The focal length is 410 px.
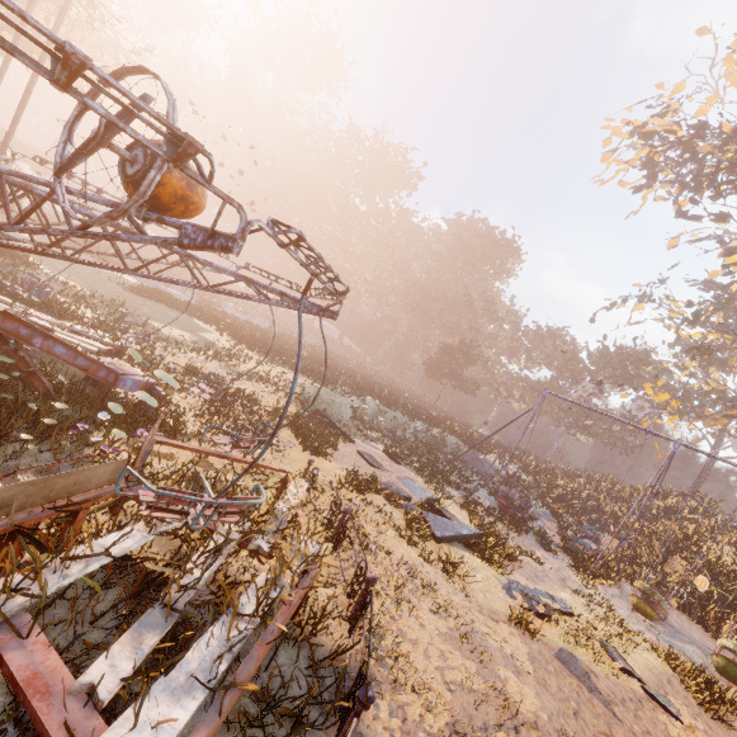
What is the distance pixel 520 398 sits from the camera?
6294 centimetres

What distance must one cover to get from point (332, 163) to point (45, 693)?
72.2 m

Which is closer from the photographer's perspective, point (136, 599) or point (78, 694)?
point (78, 694)

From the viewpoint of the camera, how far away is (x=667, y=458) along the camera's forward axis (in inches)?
607

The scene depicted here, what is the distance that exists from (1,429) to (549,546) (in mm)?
18297

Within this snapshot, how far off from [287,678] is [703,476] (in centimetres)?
5449

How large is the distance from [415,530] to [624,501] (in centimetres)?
2605

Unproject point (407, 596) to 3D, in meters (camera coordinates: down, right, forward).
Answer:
(3.98, 0.69, 6.97)

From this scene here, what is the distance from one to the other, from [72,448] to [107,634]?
3875 mm

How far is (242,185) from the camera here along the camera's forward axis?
53371mm

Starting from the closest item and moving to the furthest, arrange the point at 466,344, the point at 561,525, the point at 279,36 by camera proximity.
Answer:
the point at 561,525 → the point at 466,344 → the point at 279,36

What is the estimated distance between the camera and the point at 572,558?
15.9 meters

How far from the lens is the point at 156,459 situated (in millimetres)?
7447

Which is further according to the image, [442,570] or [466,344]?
[466,344]

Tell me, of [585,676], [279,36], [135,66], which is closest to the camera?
[135,66]

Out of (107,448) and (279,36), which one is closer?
(107,448)

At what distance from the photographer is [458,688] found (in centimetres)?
537

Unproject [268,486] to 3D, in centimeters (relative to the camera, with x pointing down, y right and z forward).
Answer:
(247, -209, 844)

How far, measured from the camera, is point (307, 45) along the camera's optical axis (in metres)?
59.4

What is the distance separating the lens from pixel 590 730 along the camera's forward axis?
253 inches

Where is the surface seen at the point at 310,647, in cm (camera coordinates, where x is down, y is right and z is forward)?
(314, -66, 451)

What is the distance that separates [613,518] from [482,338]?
36046mm

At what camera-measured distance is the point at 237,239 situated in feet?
8.04
